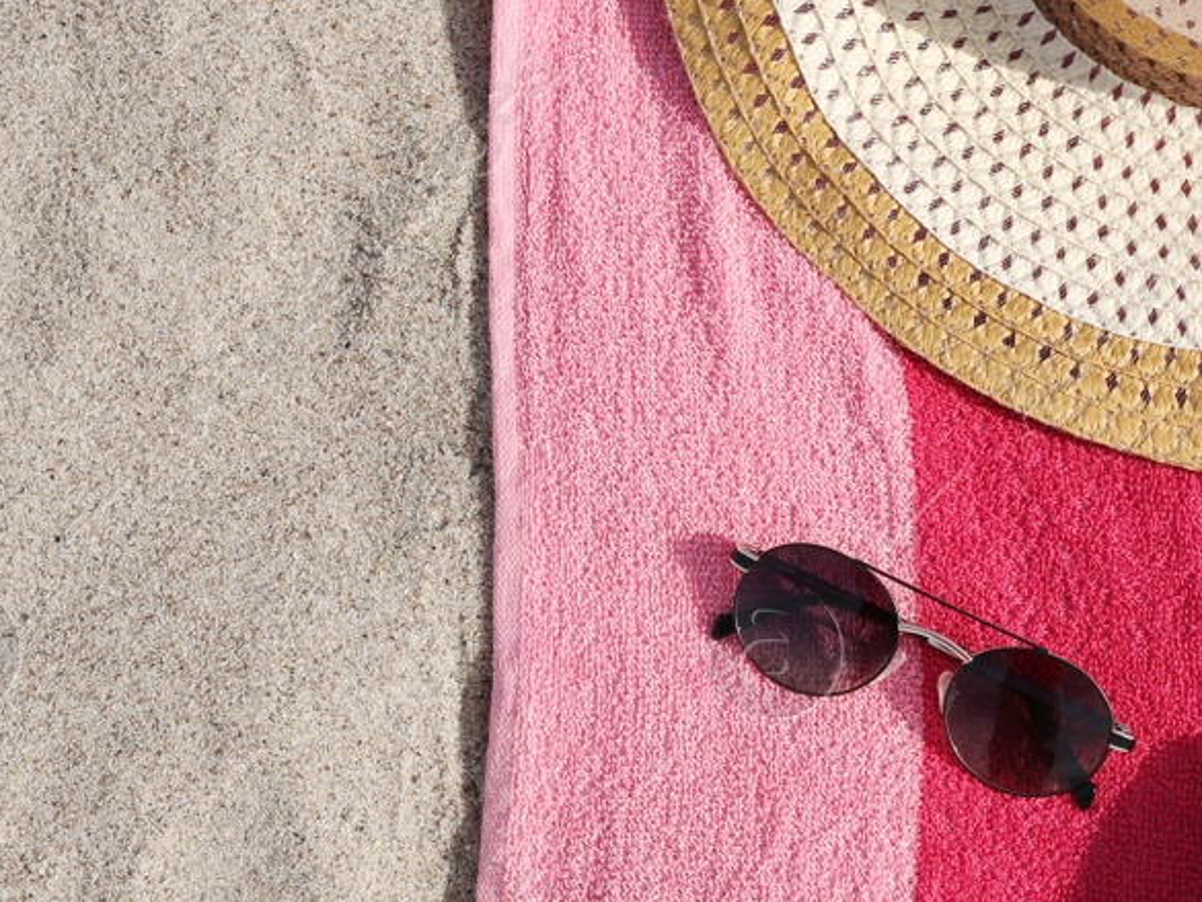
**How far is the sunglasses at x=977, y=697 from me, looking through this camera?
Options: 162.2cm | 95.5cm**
95.5cm

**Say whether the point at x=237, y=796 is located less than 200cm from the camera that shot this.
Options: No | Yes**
Yes

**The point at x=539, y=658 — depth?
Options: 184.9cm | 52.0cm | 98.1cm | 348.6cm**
98.1cm

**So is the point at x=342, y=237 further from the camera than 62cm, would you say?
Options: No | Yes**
Yes

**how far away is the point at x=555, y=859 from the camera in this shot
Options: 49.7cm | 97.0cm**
97.0cm

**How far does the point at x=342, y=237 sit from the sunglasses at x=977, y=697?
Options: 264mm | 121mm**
264mm

